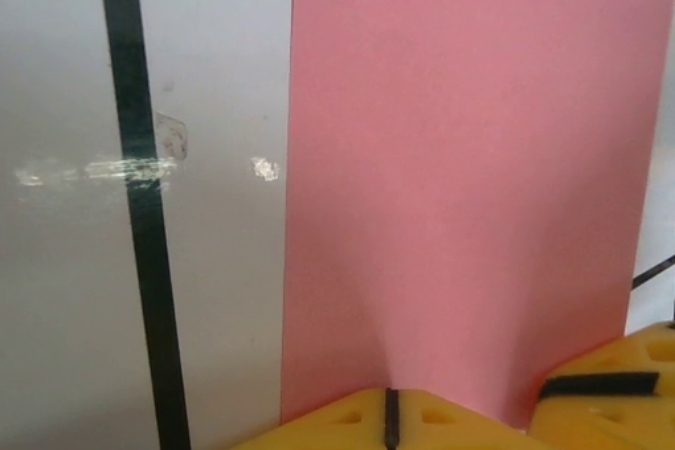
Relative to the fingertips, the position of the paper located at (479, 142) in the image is higher.
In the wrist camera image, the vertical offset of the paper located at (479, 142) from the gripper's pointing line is 0.040 metres up.
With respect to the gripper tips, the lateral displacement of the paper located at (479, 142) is 0.018 metres to the right.
